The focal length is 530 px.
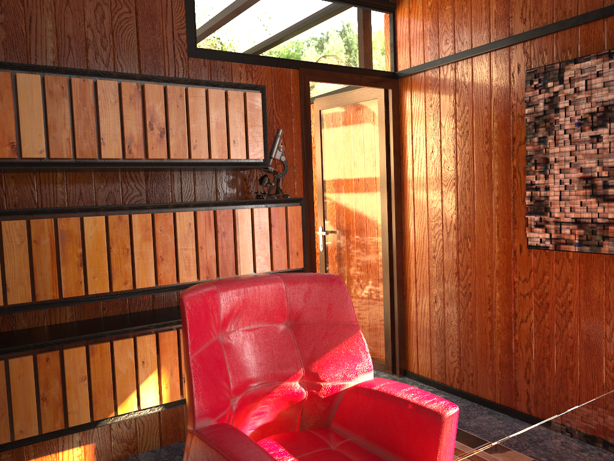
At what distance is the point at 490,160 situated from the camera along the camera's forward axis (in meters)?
2.85

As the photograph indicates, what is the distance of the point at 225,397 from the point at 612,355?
182 cm

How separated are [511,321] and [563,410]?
482 mm

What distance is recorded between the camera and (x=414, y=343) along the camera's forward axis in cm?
343

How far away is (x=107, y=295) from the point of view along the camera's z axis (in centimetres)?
219

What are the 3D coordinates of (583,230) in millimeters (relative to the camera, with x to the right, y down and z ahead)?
(1238, -1, 2379)

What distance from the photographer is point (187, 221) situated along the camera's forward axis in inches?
91.9

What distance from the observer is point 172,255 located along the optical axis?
7.55 ft

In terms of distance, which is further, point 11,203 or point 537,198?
point 537,198

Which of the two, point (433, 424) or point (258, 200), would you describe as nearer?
point (433, 424)

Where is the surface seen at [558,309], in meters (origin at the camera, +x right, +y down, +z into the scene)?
(1.22, 0.38, 2.58)

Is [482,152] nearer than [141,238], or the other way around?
[141,238]

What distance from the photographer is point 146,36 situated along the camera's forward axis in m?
2.52

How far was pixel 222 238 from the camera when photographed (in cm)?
243

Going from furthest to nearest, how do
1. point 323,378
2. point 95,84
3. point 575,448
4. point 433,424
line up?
point 95,84 > point 323,378 > point 433,424 > point 575,448

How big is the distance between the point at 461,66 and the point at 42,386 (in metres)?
2.58

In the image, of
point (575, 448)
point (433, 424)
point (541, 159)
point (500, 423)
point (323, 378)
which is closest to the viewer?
point (575, 448)

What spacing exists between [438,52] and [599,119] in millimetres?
1102

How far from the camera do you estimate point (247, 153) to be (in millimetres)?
2492

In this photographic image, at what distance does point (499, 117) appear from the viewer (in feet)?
9.12

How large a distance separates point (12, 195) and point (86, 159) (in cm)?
40

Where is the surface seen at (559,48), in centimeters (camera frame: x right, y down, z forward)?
(118, -85, 249)

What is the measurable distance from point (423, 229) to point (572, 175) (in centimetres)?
104
